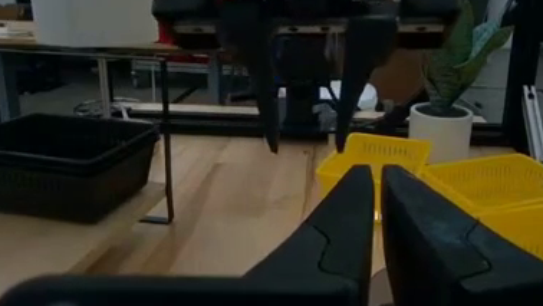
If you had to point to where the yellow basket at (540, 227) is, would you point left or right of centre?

right

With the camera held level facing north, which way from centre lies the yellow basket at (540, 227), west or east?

east

